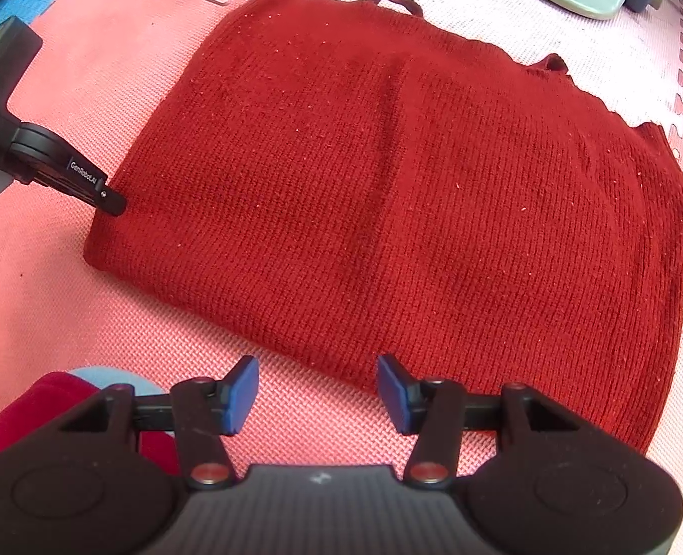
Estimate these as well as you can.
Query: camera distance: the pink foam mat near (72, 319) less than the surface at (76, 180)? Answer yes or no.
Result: no
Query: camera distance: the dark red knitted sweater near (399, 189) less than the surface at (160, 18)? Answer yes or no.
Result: yes
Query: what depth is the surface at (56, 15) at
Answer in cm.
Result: around 36.7 cm
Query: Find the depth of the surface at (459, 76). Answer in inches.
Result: around 10.3 in
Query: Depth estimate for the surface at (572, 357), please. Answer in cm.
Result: around 22.2 cm
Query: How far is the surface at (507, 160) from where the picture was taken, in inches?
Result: around 9.6 in
